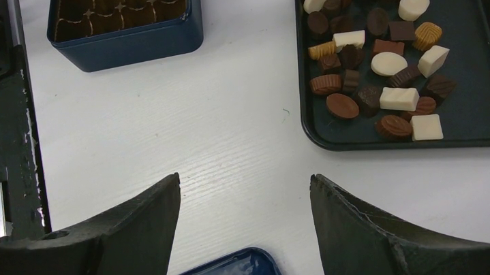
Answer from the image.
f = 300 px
object length the chocolate located at (341, 106) - 4 cm
camera-to-black tray located at (486, 113) distance - 32 cm
